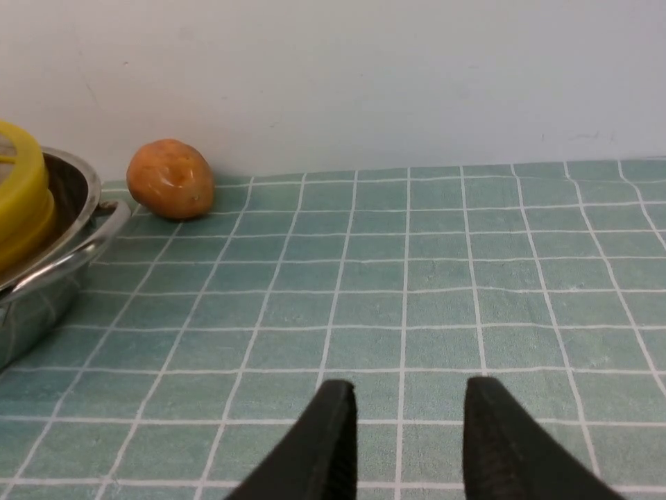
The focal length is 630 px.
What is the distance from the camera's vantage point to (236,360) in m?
0.387

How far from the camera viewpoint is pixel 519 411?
0.320 ft

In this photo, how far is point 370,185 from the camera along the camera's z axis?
22.60 inches

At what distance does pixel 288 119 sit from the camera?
0.574 metres

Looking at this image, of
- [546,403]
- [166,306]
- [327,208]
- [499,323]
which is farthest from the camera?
[327,208]

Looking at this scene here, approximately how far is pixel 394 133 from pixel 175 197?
0.196 metres

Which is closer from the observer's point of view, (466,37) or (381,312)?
(381,312)

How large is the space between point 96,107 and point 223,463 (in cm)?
40.0

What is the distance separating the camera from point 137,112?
596mm

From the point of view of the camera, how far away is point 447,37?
20.03 inches

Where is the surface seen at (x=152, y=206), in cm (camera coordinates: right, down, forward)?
(-14.8, -3.6, 53.7)

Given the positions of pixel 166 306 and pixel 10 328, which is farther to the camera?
pixel 166 306

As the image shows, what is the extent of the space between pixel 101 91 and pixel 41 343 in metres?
0.258

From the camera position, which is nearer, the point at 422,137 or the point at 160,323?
the point at 160,323

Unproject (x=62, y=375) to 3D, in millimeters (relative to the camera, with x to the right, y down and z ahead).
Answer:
(-164, 77, 400)

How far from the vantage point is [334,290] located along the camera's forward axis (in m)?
0.437

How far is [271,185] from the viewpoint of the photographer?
605 millimetres

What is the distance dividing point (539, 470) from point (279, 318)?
0.345m

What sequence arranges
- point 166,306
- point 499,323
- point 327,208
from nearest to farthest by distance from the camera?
1. point 499,323
2. point 166,306
3. point 327,208

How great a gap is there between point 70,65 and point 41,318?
271mm

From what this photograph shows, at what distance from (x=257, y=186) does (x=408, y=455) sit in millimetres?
364

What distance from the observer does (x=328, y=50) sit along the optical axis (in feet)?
1.745

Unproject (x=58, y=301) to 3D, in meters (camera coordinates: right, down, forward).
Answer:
(-0.173, 0.033, 0.418)
